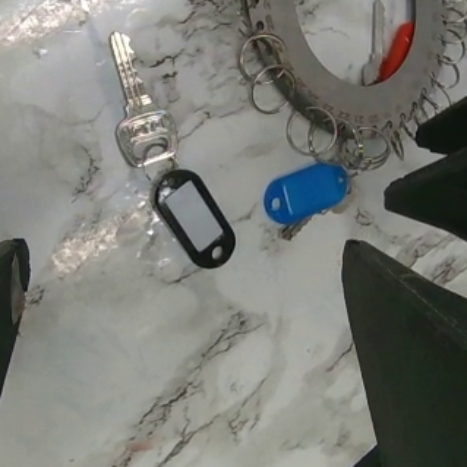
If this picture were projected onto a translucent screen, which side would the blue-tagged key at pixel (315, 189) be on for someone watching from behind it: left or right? left
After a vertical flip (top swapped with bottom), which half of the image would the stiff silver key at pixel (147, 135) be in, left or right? left
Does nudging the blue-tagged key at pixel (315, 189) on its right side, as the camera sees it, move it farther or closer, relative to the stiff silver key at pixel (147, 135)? closer
